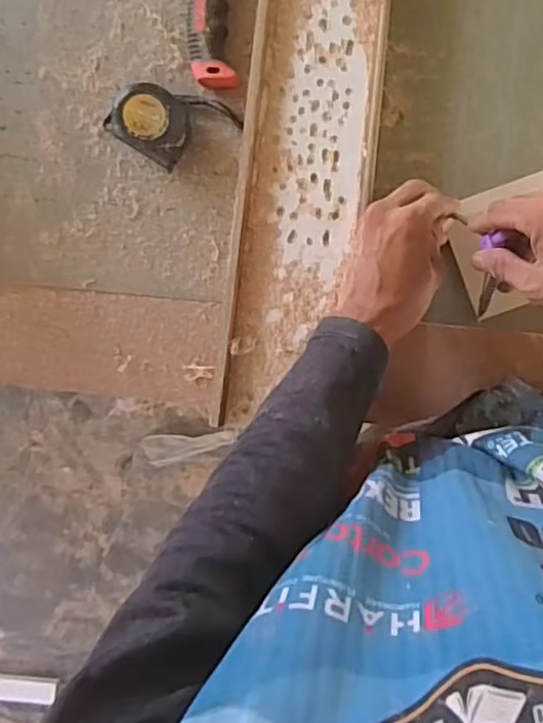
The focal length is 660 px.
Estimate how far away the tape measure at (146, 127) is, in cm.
57.5
